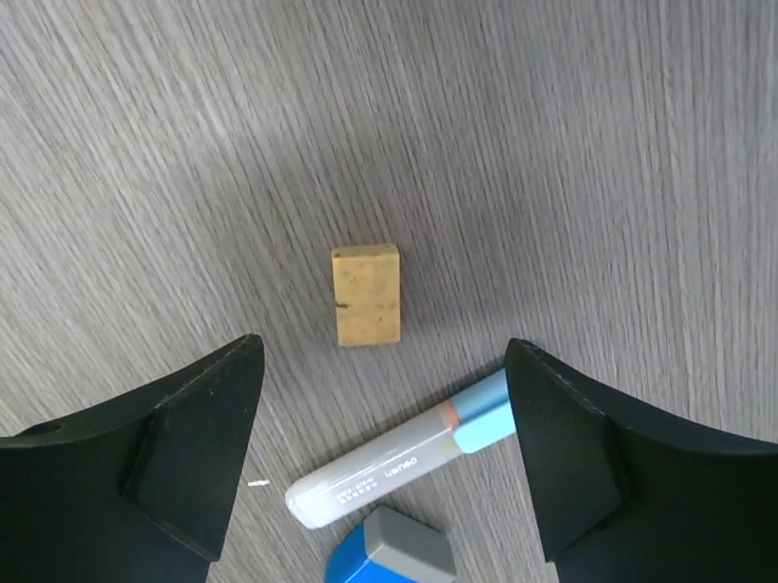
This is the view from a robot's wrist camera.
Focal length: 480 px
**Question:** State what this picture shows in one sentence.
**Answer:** A small tan block, a capped marker or glue pen and a blue and grey object lie on a grey wood-grain surface, with two dark gripper fingers in view.

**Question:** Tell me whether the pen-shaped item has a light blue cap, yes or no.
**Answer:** Yes, its cap is light blue.

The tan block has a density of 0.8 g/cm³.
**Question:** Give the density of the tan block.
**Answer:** 0.8 g/cm³

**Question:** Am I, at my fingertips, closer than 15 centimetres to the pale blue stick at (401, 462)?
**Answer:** Yes.

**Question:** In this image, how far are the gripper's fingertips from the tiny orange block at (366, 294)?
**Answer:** 1.9 centimetres.

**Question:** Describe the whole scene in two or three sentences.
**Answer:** The camera looks down at a grey surface with a streaky wood-grain pattern, where a small tan block sits near the middle. Below it lie a whitish pen-shaped item with a light blue cap and a blue and grey object partly cut off by the bottom edge. Two dark gripper fingers reach in from the lower left and lower right.

